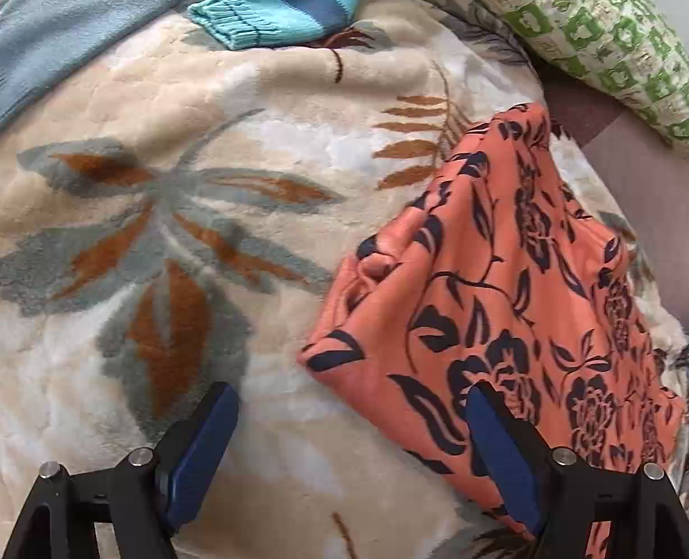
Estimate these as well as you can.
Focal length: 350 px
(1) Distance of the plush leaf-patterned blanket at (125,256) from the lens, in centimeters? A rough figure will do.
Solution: Somewhere near 11 cm.
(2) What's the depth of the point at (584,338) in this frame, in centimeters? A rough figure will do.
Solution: The depth is 19 cm.
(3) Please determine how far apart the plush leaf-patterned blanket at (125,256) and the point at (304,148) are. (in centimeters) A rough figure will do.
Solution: Roughly 10 cm in a straight line.
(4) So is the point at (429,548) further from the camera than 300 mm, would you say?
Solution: no
